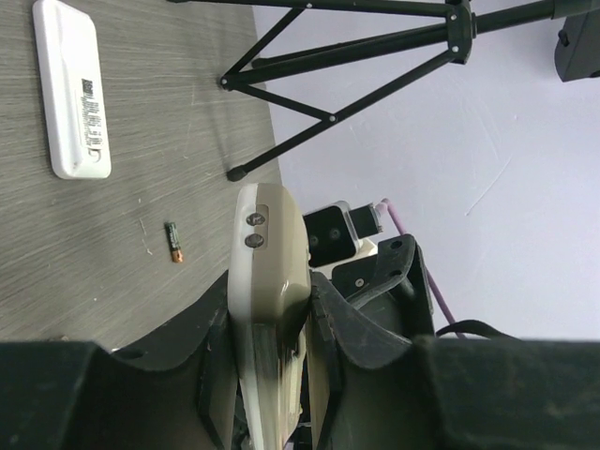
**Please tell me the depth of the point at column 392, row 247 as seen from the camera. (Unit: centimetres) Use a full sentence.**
Along the camera's viewing axis, the point at column 392, row 247 is 25.2 cm out.

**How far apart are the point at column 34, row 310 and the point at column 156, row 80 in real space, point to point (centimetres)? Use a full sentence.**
The distance separating the point at column 34, row 310 and the point at column 156, row 80 is roughly 25.7 cm.

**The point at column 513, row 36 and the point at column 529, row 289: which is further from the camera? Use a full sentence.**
Of the point at column 513, row 36 and the point at column 529, row 289, the camera is farther from the point at column 529, row 289.

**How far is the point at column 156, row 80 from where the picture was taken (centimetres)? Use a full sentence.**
From the viewpoint of this photo, the point at column 156, row 80 is 41.4 cm away.

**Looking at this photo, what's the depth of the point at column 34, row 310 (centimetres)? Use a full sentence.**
The point at column 34, row 310 is at a depth of 27.2 cm.

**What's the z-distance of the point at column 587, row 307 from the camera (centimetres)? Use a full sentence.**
The distance from the camera to the point at column 587, row 307 is 69.7 cm.

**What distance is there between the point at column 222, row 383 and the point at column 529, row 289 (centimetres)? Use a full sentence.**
From the point at column 222, row 383 to the point at column 529, row 289 it is 74.6 cm.

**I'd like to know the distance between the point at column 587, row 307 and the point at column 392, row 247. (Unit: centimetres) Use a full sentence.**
In the real scene, the point at column 587, row 307 and the point at column 392, row 247 are separated by 62.5 cm, point to point.

